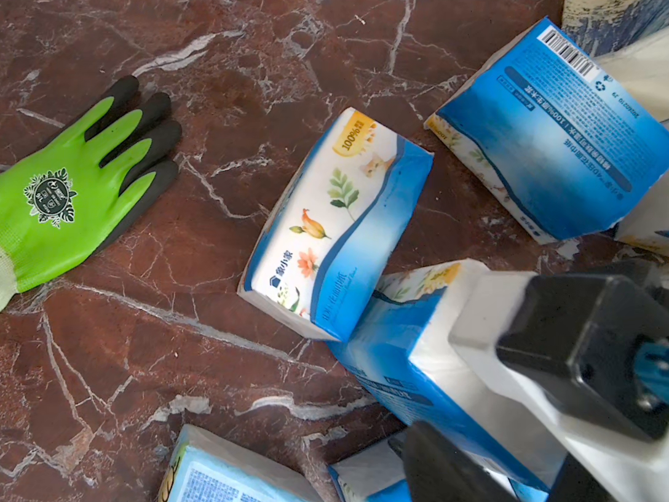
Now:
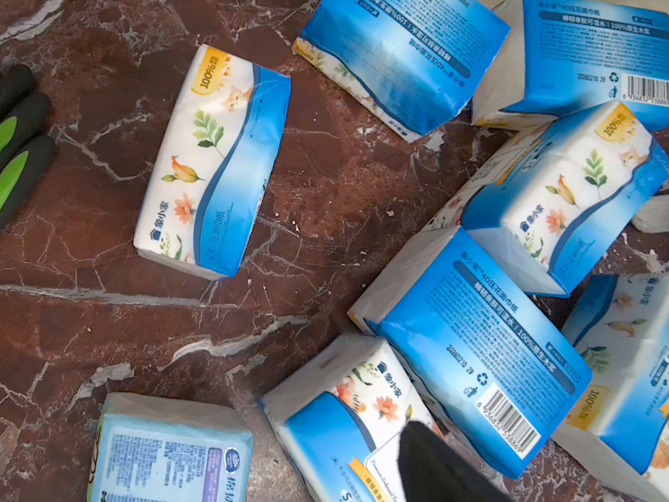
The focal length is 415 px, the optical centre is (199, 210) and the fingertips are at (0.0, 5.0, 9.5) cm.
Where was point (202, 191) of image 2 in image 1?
[327, 249]
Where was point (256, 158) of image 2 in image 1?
[384, 228]
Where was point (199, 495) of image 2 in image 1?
out of view
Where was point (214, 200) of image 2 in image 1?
[337, 261]
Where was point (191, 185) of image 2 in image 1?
[317, 241]
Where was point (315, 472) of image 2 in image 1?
out of view
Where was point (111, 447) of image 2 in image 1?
[187, 482]
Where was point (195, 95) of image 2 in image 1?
[336, 155]
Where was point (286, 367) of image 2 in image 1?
[364, 446]
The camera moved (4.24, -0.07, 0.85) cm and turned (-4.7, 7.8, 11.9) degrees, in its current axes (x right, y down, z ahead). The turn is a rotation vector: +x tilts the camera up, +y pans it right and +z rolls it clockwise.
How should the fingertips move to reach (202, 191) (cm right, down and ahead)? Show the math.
In image 1: (327, 249)
Lens distortion: small
Corrected for the turn = (327, 249) rotated by (4.7, -7.8, -11.9) degrees = (269, 194)
Shift in x = 269 − 202 = 67 px
Pixels from centre = 269 − 199 = 70 px
Depth = (focal length × move right − pixels from centre × move ahead) ÷ shift = (415 × 4.24 − 70 × 0.85) ÷ 67 = (1759.6 − 59.5) ÷ 67 = 1700.1 ÷ 67 = 25.4 cm
Right of the camera = (x − centre x) × depth ÷ focal length = (202 − 199) × 25.4 ÷ 415 = 0.2 cm
Down from the camera = (y − centre y) × depth ÷ focal length = (191 − 210) × 25.4 ÷ 415 = -1.2 cm
Offset = (right, down, depth) − fingertips = (0.2, -1.2, 25.4) − (0.0, 5.0, 9.5) = (0.2, -6.2, 15.9) cm
Is that point where the fingertips would close? no
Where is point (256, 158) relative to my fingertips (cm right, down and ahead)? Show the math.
In image 1: (384, 228)
Lens distortion: small
Corrected for the turn = (384, 228) rotated by (4.7, -7.8, -11.9) degrees = (317, 163)
Shift in x = 317 − 256 = 61 px
Pixels from centre = 317 − 199 = 118 px
Depth = (focal length × move right − pixels from centre × move ahead) ÷ shift = (415 × 4.24 − 118 × 0.85) ÷ 61 = (1759.6 − 100.3) ÷ 61 = 1659.3 ÷ 61 = 27.2 cm
Right of the camera ≈ 3.7 cm
Down from the camera ≈ -3.2 cm
Offset = (right, down, depth) − fingertips = (3.7, -3.2, 27.2) − (0.0, 5.0, 9.5) = (3.7, -8.2, 17.7) cm
Is that point where the fingertips would close? no
